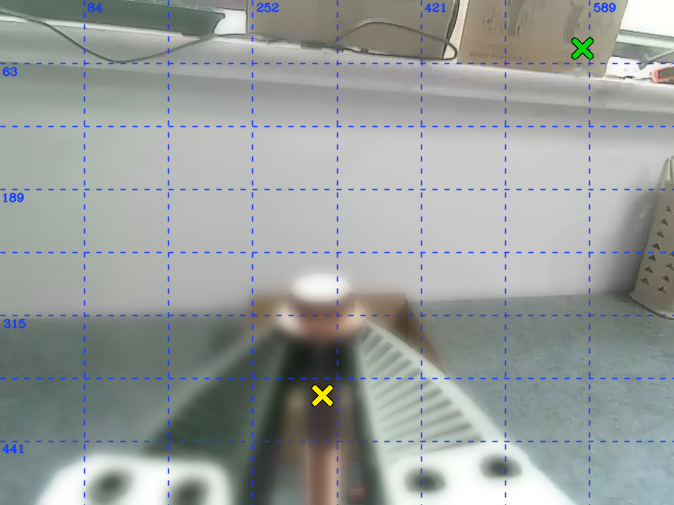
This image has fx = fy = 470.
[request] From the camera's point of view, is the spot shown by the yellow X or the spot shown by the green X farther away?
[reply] The spot shown by the green X
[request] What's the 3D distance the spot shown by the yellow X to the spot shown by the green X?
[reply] 52.4 centimetres
